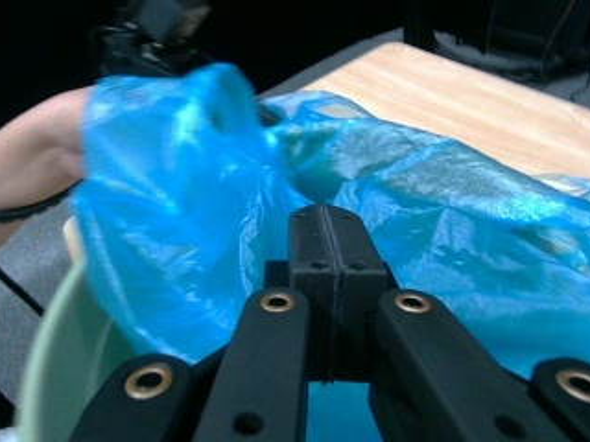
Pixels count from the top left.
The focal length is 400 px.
Determine whether point 74,164 is positioned farther from the camera than point 10,361. Answer: No.
Distance of point 354,277 from the lens? Roughly is fine. Write numbers in words. Answer: Eight centimetres.
Judging from the image, how far is point 159,365 from point 17,133? Roughly is fine. Write numbers in words. Answer: Thirty centimetres.
Can you measure point 268,78 to point 354,277? Roughly is fine. Write numbers in words. Answer: One hundred thirty-five centimetres.
Using depth, how far is point 157,277 from point 74,164? Roughly is fine. Write numbers in words. Answer: Twenty-two centimetres.
the depth at point 268,78? Roughly is fine. Write numbers in words. Answer: One hundred thirty-three centimetres.
Estimate depth: point 17,133. Roughly is fine. Write numbers in words. Answer: Twenty-nine centimetres.
If you measured from the camera, would point 159,365 or point 157,277 be closer? Answer: Point 159,365.
